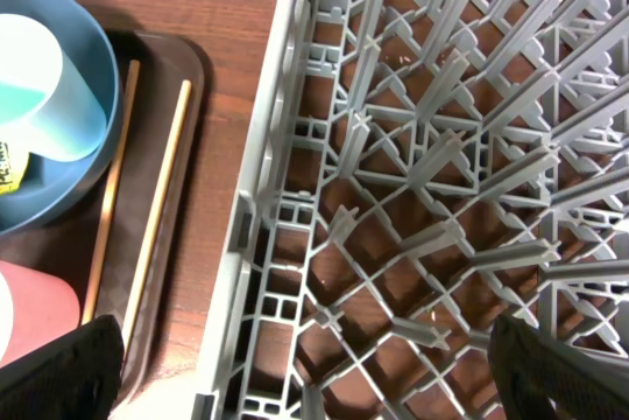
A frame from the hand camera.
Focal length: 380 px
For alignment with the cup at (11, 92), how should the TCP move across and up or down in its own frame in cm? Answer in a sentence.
For the TCP to aim directly at the cup at (11, 92), the required in-plane correction is 19.7 centimetres to the left and 3.7 centimetres up.

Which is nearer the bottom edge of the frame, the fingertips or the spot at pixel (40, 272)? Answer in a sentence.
The fingertips are nearer the bottom of the frame than the spot at pixel (40, 272).

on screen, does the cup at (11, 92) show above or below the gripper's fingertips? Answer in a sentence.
In the picture, the cup at (11, 92) is above the gripper's fingertips.

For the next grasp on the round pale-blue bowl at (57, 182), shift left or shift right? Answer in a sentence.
To line up with the round pale-blue bowl, the gripper must shift left.

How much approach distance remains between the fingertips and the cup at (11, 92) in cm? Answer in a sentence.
In the gripper's forward direction, the gap from the tips to the cup at (11, 92) measures 19.2 centimetres.

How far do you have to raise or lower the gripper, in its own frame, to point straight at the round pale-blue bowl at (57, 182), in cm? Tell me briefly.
Go 3.1 centimetres down.

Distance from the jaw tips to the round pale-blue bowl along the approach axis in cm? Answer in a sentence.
The gripper's remaining advance to be level with the round pale-blue bowl is 19.8 centimetres.

